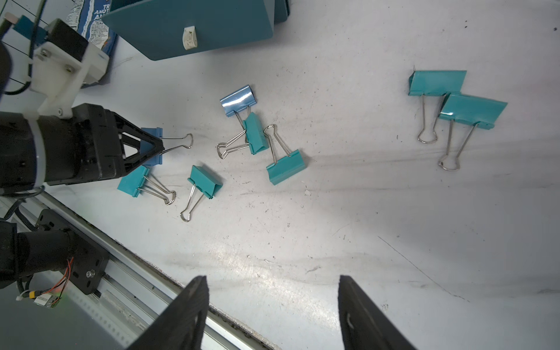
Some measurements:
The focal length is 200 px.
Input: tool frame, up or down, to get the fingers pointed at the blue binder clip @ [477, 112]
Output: It's up.
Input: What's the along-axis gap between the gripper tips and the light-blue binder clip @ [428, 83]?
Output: Roughly 19.4 centimeters ahead of the tips.
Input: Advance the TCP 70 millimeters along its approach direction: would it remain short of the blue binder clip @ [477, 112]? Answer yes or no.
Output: yes
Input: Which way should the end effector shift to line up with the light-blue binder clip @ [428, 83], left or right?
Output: That's right.
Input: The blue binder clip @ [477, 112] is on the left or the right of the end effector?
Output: The answer is right.
